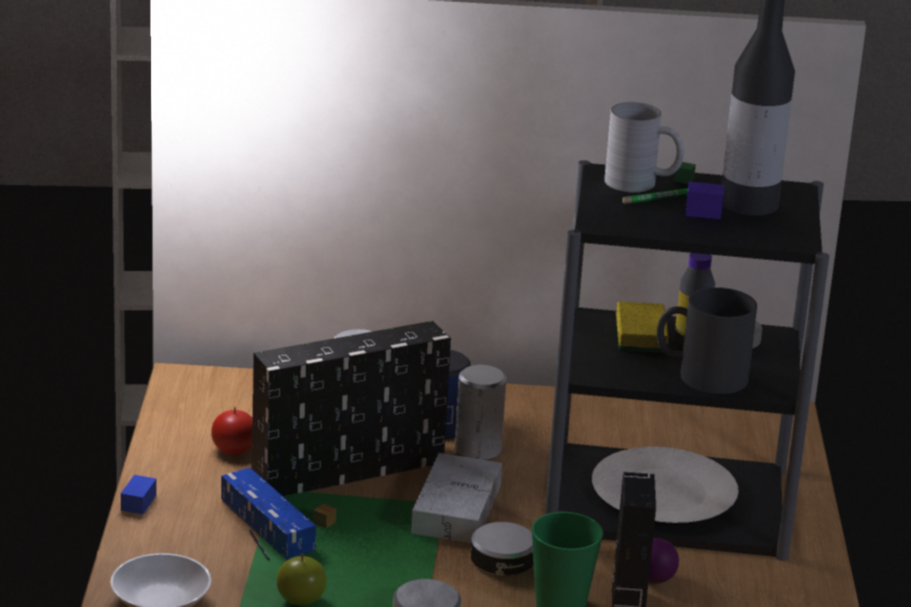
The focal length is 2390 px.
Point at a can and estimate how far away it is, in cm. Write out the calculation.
Pixel: (480, 412)
Opposite edges: (477, 458), (483, 366)
Apparent size = √((483 − 477)² + (458 − 366)²) = 92 px
Real size ≈ 13.0 cm
Distance = focal length × real size ÷ apparent size = 2390 × 13.0 ÷ 92 = 337.7 cm
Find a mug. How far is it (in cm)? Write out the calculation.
Pixel: (715, 340)
Opposite edges: (698, 389), (710, 287)
Apparent size = √((710 − 698)² + (389 − 287)²) = 103 px
Real size ≈ 13.5 cm
Distance = focal length × real size ÷ apparent size = 2390 × 13.5 ÷ 103 = 313.3 cm
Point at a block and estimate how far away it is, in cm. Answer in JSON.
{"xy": [138, 494], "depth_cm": 316.3}
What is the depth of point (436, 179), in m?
3.467
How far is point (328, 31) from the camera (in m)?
3.371
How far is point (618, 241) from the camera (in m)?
2.979
